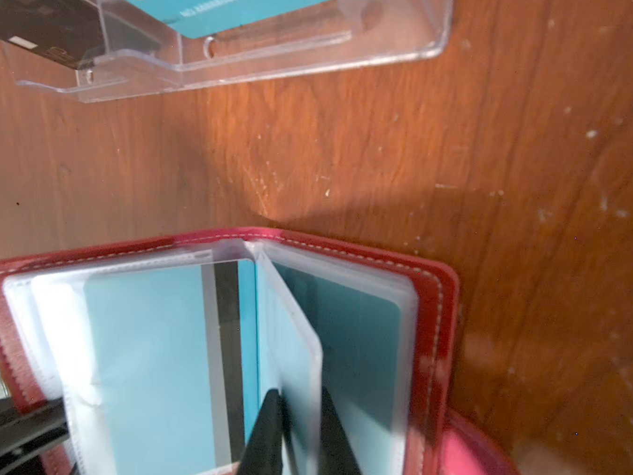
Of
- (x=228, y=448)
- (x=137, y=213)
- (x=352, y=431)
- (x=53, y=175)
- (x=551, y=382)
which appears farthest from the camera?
(x=53, y=175)

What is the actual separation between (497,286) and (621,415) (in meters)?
0.03

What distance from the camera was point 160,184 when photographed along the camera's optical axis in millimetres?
151

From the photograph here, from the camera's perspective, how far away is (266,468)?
0.07 m

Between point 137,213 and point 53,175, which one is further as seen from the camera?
point 53,175

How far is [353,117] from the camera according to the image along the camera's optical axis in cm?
9.2

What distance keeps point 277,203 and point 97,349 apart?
74mm

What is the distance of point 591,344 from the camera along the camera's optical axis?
7.5cm

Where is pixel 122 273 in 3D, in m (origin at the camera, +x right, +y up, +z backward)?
(-0.061, -0.010, -0.096)

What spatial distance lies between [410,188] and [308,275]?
3.9 centimetres

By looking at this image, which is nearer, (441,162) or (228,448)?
(441,162)

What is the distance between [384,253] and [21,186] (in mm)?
343

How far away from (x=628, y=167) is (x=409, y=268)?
0.05 metres

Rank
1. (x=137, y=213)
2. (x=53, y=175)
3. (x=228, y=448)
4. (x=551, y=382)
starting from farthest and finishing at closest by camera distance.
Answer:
(x=53, y=175)
(x=137, y=213)
(x=228, y=448)
(x=551, y=382)

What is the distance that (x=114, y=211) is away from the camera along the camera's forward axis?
0.18 m

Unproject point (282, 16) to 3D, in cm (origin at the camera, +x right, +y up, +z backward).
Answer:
(-1.1, 6.3, -9.4)

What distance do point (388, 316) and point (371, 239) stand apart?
0.073 ft

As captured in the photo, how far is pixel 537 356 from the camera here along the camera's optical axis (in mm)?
81

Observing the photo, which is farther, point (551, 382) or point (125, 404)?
point (125, 404)

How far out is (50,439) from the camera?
10.6 cm

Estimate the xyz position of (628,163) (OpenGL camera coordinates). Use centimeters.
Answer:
(6.0, 1.4, -6.5)

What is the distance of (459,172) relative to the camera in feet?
0.27

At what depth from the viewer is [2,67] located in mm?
240
